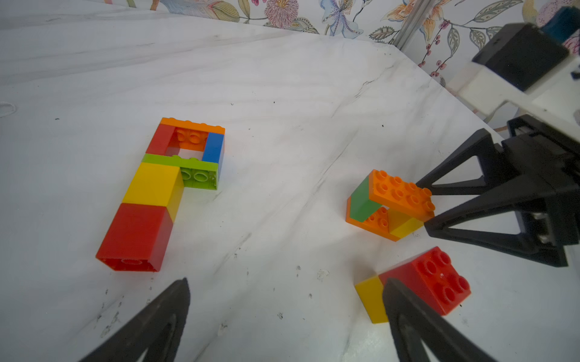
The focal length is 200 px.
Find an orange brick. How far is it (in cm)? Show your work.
Position in the image: (395, 194)
Opposite edges: (369, 182), (434, 209)
Apparent size = √((434 − 369)² + (209 − 182)²) = 70 px
Actual size ≈ 6.5 cm
Depth = focal length × actual size ÷ apparent size = 200 × 6.5 ÷ 70 = 18.6 cm
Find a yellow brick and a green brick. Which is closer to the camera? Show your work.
Yellow brick: pixel (156, 187), depth ≈ 16.5 cm
Green brick: pixel (363, 207), depth ≈ 20.4 cm
Comparison: 16.5 < 20.4
Answer: yellow brick
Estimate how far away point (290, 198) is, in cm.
23.2
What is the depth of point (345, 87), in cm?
42.2
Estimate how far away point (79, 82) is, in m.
0.250
